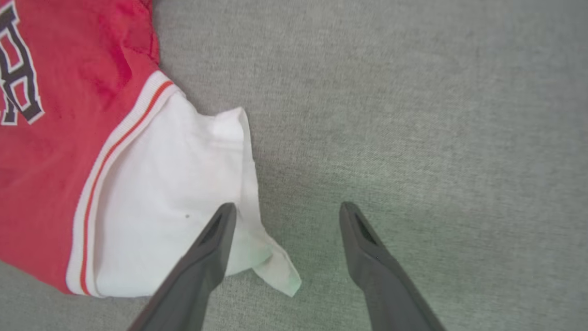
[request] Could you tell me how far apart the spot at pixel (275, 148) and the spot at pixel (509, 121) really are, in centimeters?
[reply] 13.5 cm
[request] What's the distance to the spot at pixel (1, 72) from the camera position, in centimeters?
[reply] 14.8 cm
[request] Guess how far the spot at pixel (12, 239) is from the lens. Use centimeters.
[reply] 13.3 cm
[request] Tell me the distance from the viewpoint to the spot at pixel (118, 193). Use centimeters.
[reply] 13.3 cm
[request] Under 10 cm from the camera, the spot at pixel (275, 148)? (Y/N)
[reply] N
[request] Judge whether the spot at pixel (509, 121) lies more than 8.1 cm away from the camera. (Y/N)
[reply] Y
